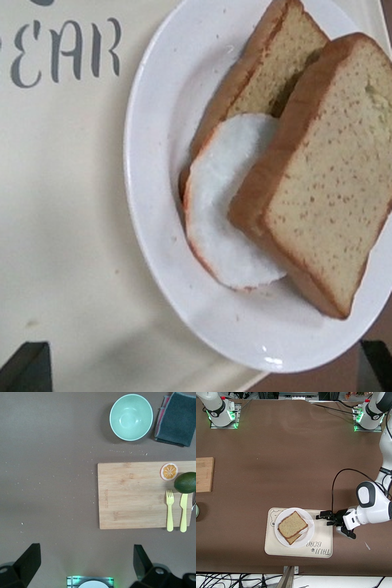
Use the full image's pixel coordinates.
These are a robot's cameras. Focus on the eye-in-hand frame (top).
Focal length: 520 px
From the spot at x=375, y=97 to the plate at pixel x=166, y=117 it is 126 mm.
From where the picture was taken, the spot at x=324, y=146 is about 263 mm away.
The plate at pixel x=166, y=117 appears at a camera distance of 263 mm.
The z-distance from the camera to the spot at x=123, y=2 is 272 mm.
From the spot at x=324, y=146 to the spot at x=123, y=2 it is 131 mm.
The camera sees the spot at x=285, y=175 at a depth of 244 mm.
